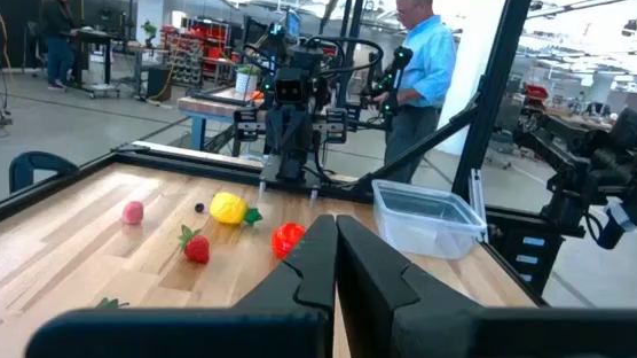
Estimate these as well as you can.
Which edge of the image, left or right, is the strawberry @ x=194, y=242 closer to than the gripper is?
left

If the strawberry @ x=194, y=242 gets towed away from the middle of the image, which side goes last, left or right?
right

